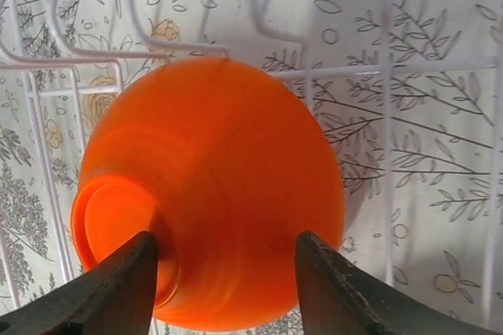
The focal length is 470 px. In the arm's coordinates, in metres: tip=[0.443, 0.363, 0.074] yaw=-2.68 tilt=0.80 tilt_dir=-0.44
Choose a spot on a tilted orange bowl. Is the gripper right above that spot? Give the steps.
Tilted orange bowl: pixel (220, 143)
Spot straight below the gripper: (226, 238)
Error right in the image ≈ -0.003 m
Error up in the image ≈ 0.030 m
Image right, in the arm's axes = (cos(yaw), sin(yaw)) = (cos(-2.68), sin(-2.68)) = (-0.895, -0.445)
Image up, in the arm's axes = (-sin(yaw), cos(yaw)) = (0.445, -0.895)
Move = error right × image right + error up × image up = -0.003 × (-0.895, -0.445) + 0.030 × (0.445, -0.895) = (0.016, -0.026) m
Goal = tip + move = (0.443, 0.363) + (0.016, -0.026) = (0.459, 0.337) m
Distance to move = √(0.016² + (-0.026)²) = 0.031 m
Lined up (within 0.02 m)? 0.031 ≥ 0.02, so no
